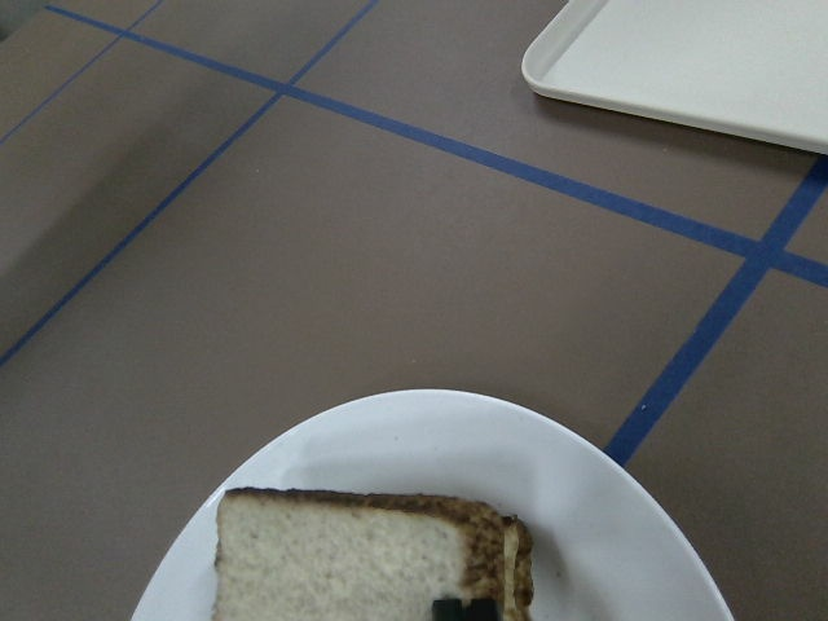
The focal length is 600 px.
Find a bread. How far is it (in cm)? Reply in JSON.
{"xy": [300, 555], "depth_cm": 18.5}
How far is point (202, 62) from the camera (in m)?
0.615
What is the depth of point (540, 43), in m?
0.382
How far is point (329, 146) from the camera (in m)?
0.437
